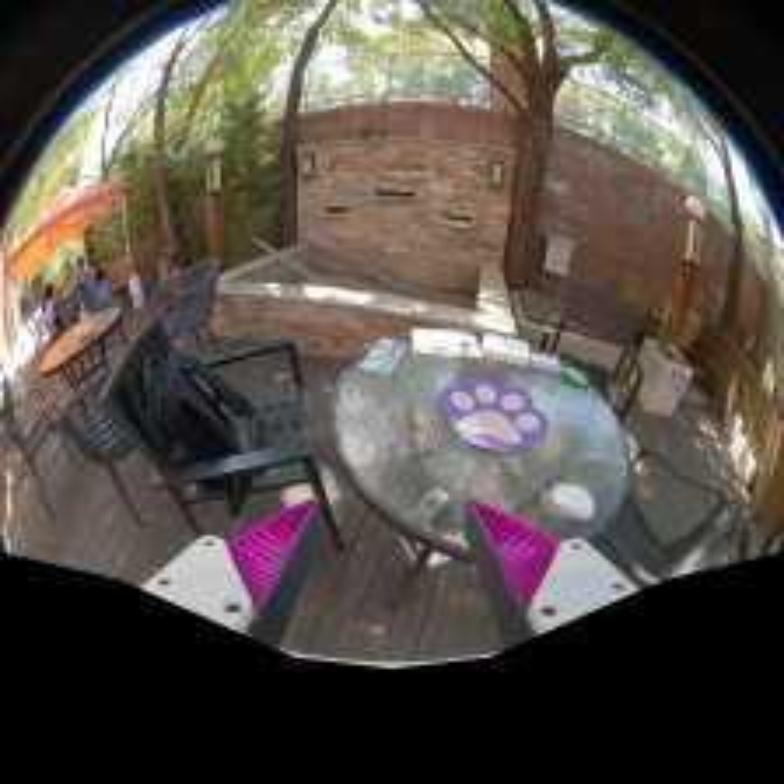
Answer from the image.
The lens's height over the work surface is 45.8 cm.
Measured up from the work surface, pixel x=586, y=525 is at 0.0 cm.
